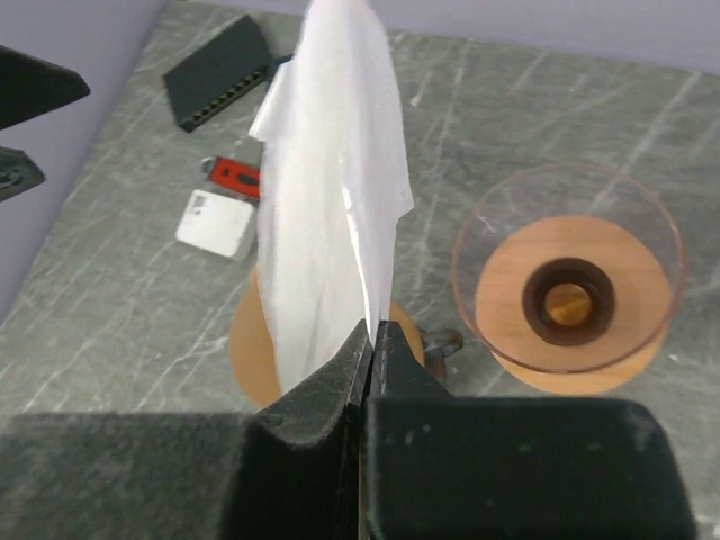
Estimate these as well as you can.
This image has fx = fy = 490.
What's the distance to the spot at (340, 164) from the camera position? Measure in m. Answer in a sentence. The spot at (340, 164) is at a depth of 0.117 m.
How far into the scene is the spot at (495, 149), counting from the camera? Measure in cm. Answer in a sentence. In camera coordinates, the spot at (495, 149) has a depth of 51.0 cm.
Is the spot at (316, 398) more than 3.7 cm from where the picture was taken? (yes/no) yes
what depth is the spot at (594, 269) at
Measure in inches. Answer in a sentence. From the lens, the spot at (594, 269) is about 12.1 in away.
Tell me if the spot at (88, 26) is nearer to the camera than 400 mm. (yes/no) no
